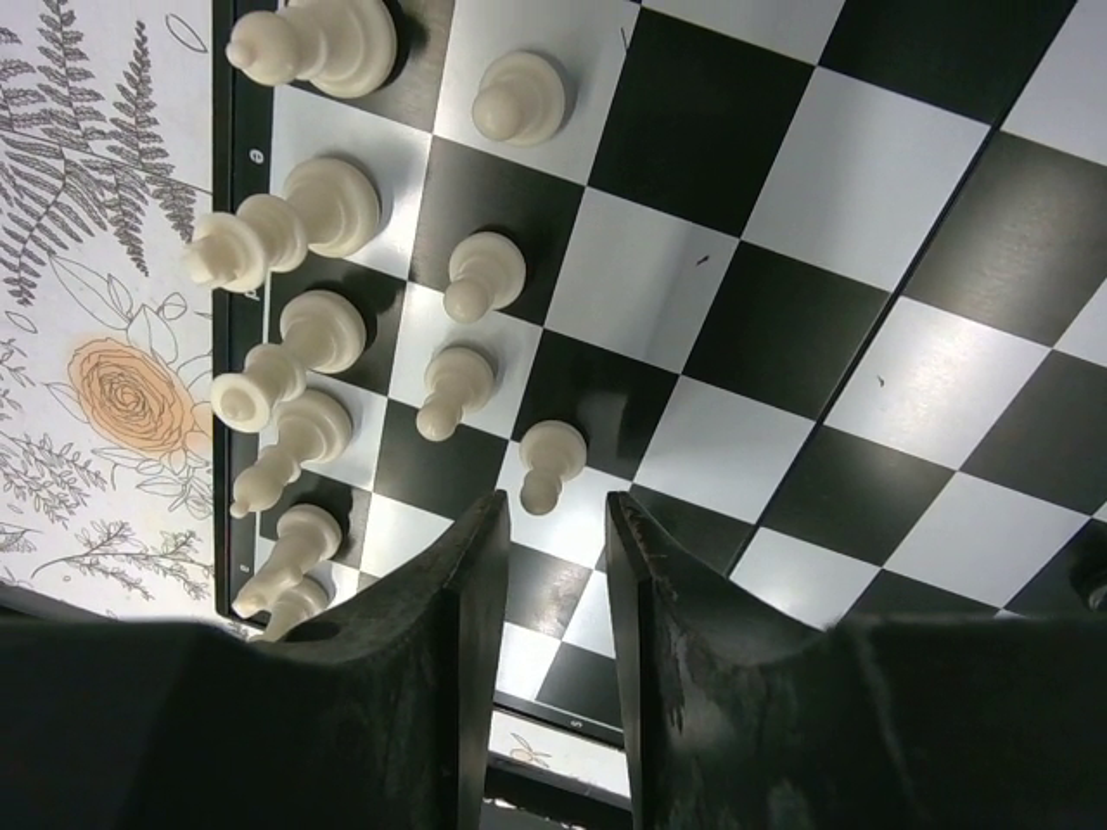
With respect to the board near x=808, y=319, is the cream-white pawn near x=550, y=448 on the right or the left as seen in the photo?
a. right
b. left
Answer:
b
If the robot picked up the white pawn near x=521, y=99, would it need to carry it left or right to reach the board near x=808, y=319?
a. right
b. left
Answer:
a
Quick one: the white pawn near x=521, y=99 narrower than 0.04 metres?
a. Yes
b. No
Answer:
a
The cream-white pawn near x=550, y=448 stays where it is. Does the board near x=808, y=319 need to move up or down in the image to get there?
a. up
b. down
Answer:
b
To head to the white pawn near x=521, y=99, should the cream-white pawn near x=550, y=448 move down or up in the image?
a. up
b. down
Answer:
a
